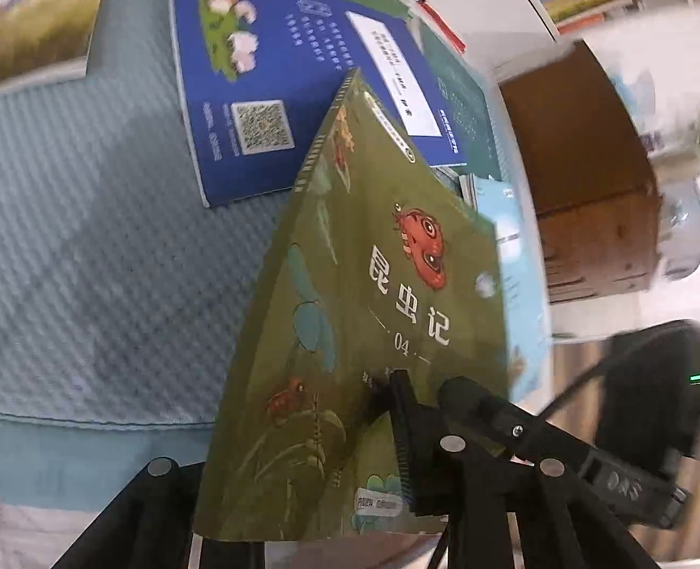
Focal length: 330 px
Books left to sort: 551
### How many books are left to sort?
There are 551 books left to sort.

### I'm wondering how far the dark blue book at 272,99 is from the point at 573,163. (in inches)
Around 22.2 inches, point to point.

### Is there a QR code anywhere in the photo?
Yes, there is one.

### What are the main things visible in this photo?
Books, a blue textured surface, a brown box and a black gripper

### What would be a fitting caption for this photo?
A black robotic gripper holds a green illustrated book above a blue surface with other books on it.

